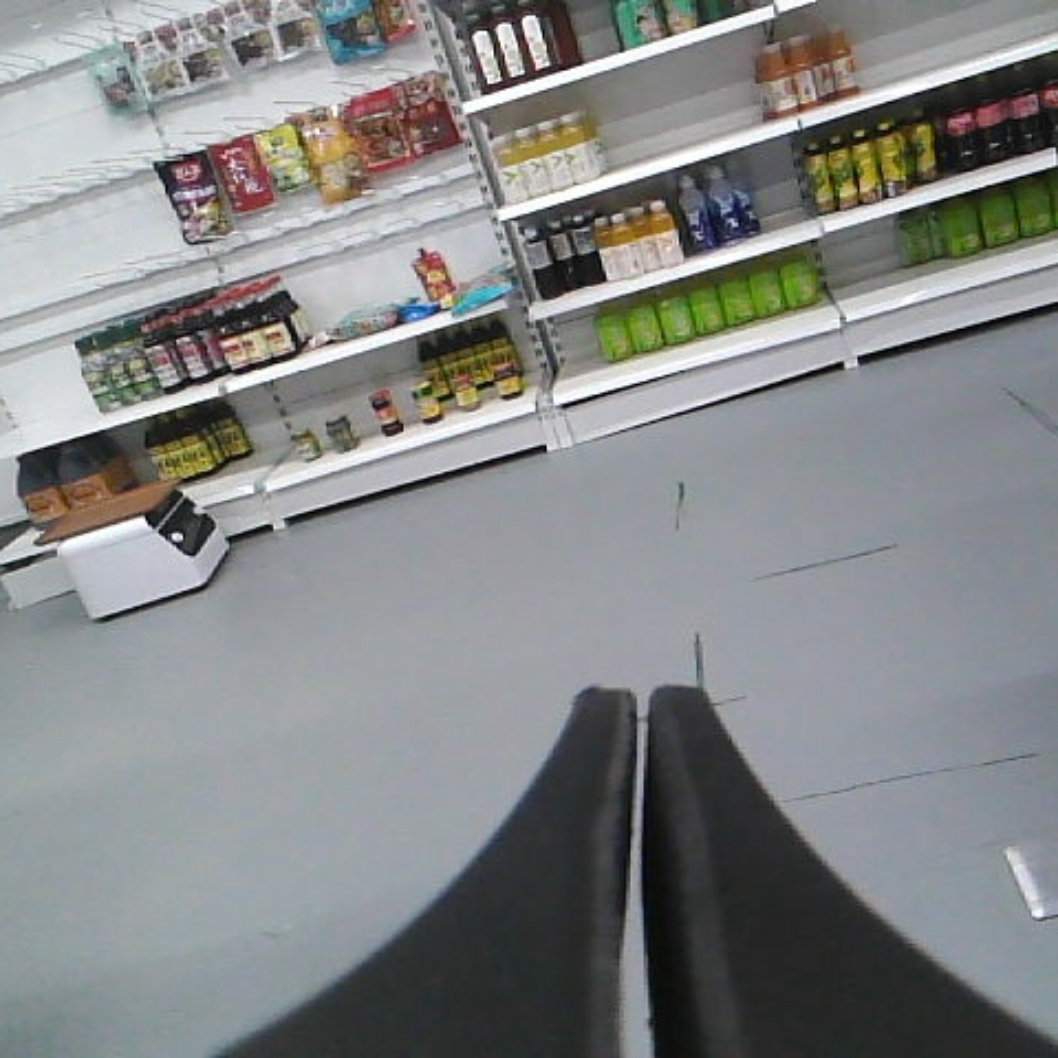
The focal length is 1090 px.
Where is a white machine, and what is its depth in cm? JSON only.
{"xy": [137, 549], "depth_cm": 306.2}
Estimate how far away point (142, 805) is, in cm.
208.9
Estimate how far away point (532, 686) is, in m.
2.067
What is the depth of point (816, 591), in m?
2.080
